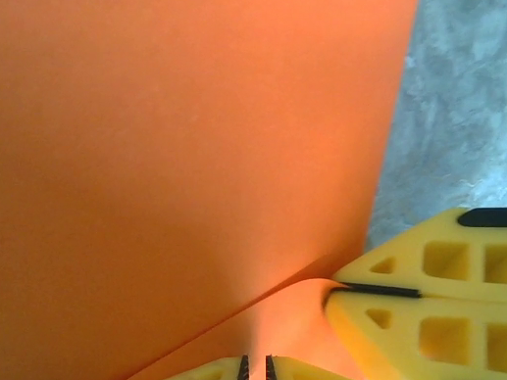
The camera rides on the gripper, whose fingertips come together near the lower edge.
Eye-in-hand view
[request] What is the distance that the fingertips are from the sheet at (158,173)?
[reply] 0.057 m.
